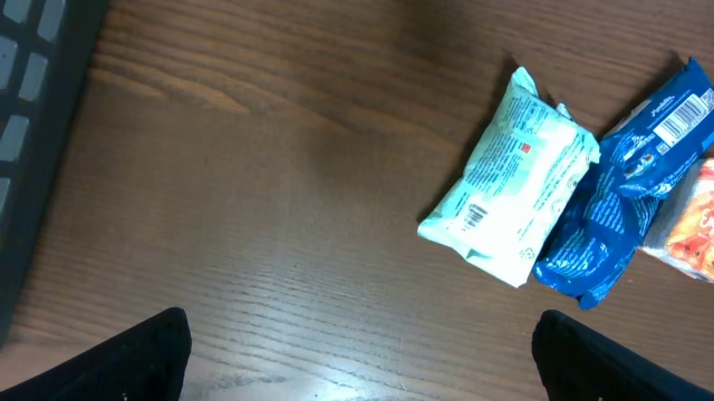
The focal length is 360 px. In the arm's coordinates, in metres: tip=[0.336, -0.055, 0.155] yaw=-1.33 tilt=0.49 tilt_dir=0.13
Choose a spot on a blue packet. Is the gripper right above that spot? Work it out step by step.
Blue packet: pixel (655, 144)
Going straight down, the gripper lands at: (344, 255)
Error right in the image ≈ 0.211 m
Error up in the image ≈ 0.079 m
Image right, in the arm's axes = (cos(yaw), sin(yaw)) = (cos(-1.33), sin(-1.33)) = (0.238, -0.971)
Image up, in the arm's axes = (-sin(yaw), cos(yaw)) = (0.971, 0.238)
Move = error right * image right + error up * image up = 0.211 * (0.238, -0.971) + 0.079 * (0.971, 0.238) = (0.127, -0.186) m
Goal = tip + move = (0.336, -0.055) + (0.127, -0.186) = (0.463, -0.241) m
Distance to move = sqrt(0.127^2 + (-0.186)^2) = 0.225 m
Lined up (within 0.02 m)? 0.225 >= 0.02, so no
